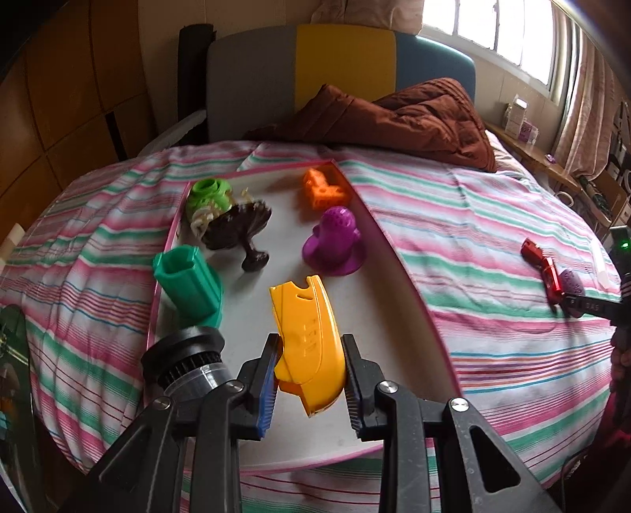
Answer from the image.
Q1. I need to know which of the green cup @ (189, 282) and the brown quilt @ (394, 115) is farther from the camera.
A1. The brown quilt.

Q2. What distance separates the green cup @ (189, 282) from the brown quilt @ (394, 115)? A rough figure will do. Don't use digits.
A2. Forty-two centimetres.

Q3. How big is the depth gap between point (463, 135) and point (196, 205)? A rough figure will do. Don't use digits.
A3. Seventeen centimetres.

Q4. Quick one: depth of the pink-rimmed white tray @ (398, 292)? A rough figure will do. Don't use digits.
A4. Eighteen centimetres.

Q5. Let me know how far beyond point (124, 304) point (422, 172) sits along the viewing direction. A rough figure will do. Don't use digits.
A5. Sixteen centimetres.

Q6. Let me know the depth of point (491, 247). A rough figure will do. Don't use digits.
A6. Twenty-four centimetres.

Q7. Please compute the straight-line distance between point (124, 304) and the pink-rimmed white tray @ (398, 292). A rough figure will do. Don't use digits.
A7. Twenty-five centimetres.

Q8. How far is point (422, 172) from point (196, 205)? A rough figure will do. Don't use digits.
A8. Thirty-four centimetres.

